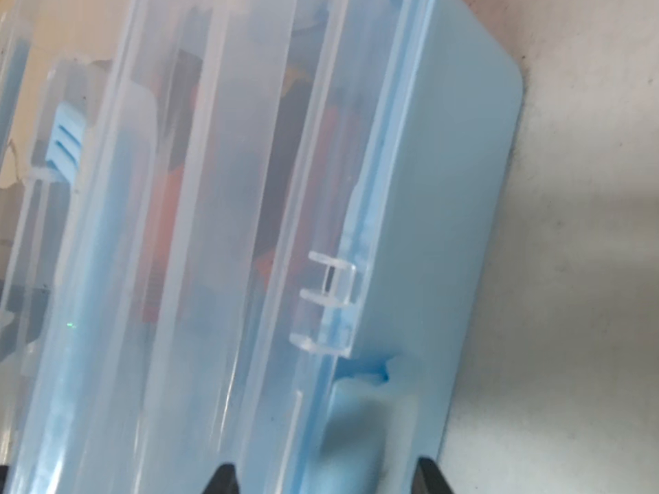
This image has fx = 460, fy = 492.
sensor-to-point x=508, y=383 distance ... 5.9 inches
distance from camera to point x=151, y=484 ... 4.3 inches
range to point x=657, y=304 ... 5.0 inches
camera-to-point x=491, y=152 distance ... 5.9 inches
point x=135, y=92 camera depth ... 3.6 inches
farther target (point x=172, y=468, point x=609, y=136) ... point x=609, y=136
